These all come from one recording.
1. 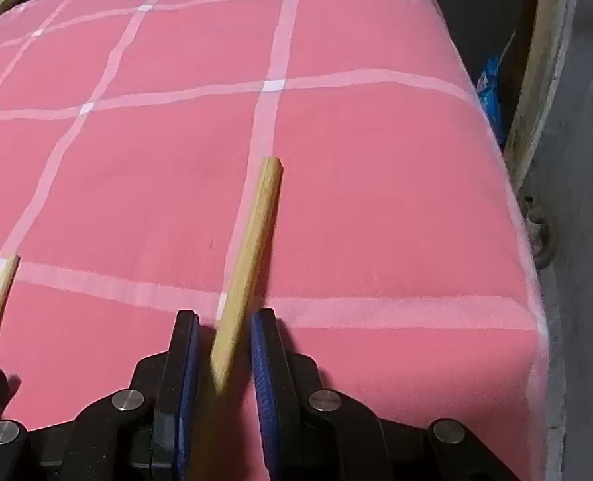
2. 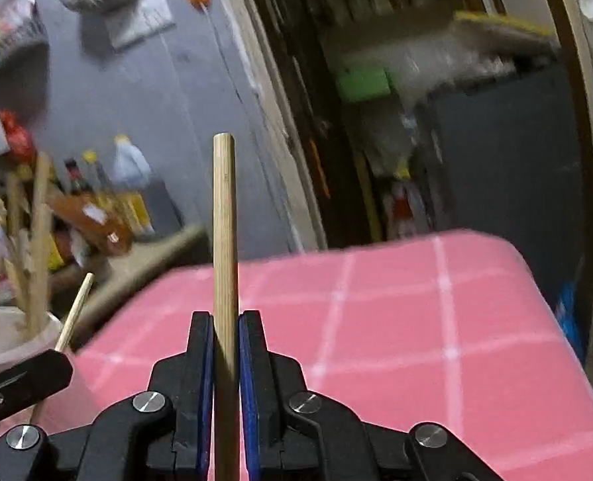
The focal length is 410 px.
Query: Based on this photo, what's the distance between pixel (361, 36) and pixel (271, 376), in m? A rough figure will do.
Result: approx. 2.08 m
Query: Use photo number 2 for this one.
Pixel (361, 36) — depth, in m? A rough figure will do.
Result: approx. 1.86 m
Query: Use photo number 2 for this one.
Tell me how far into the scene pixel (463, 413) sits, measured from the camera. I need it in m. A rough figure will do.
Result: approx. 0.23 m
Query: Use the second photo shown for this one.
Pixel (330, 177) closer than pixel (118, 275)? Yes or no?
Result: no
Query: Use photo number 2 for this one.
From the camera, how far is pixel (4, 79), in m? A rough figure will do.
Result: approx. 0.91 m
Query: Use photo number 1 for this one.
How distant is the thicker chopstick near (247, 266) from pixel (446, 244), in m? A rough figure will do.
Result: approx. 0.07 m
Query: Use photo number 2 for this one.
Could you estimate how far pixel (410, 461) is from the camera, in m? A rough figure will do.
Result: approx. 0.07 m
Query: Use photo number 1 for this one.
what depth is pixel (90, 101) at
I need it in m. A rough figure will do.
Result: approx. 0.20 m
